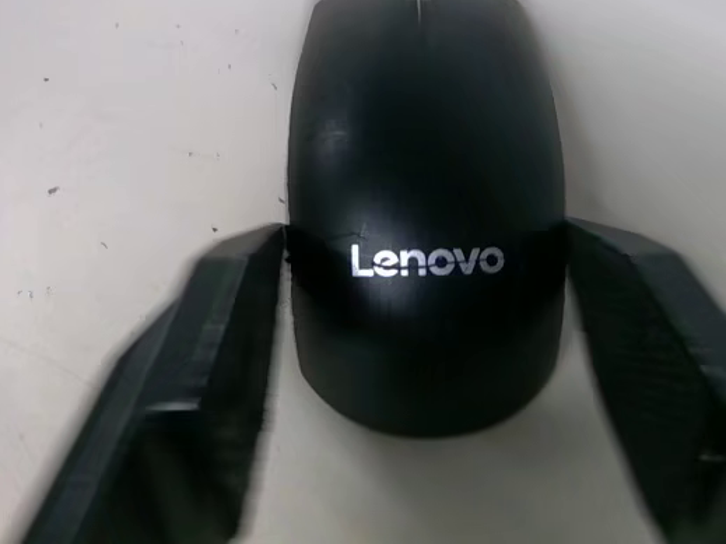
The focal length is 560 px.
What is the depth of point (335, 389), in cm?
10.4
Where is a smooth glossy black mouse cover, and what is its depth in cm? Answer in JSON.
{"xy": [427, 186], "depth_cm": 9.9}
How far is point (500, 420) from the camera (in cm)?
9.9
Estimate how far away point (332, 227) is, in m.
0.102
